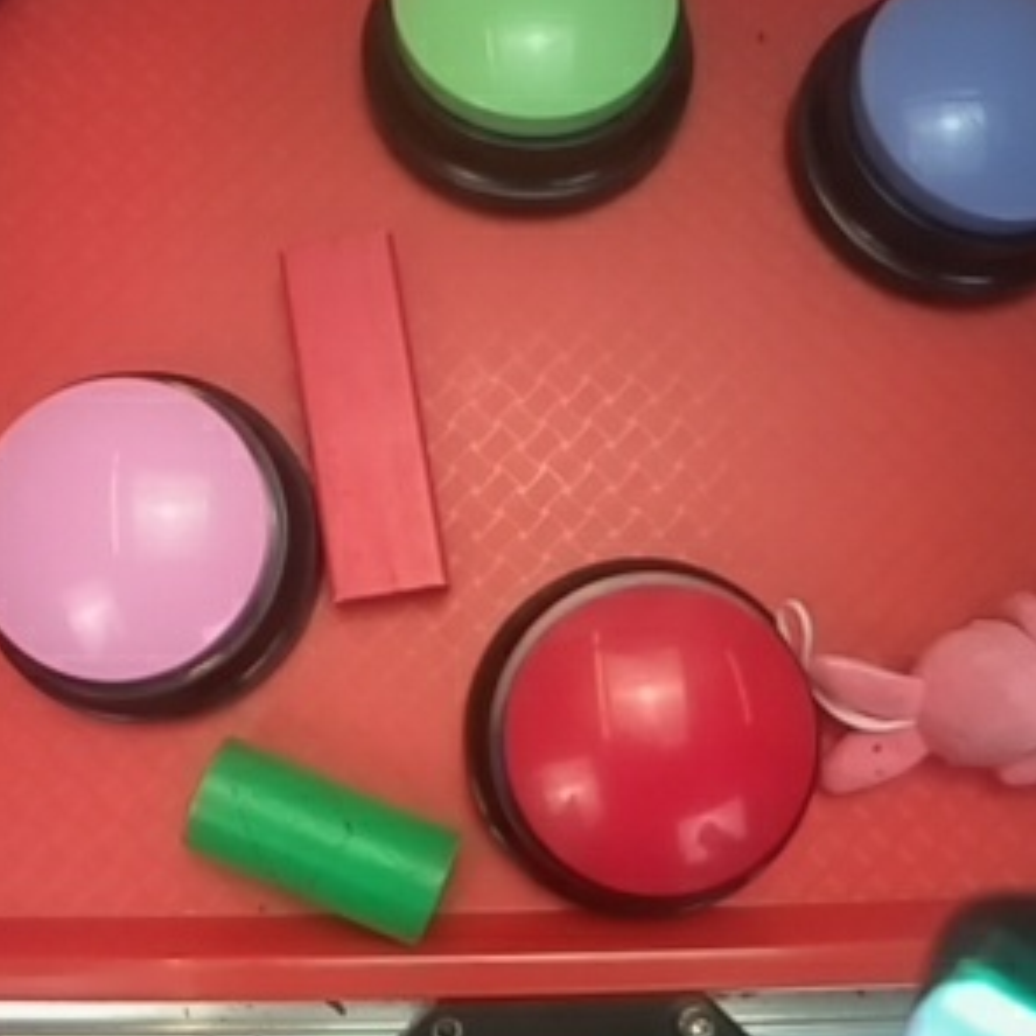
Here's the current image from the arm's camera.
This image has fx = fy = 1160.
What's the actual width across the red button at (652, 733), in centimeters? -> 8.4 centimeters
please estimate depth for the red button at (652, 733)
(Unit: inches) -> 10.3 inches
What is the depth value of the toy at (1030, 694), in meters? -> 0.275 meters
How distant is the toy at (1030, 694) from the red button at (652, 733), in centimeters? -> 9.5 centimeters
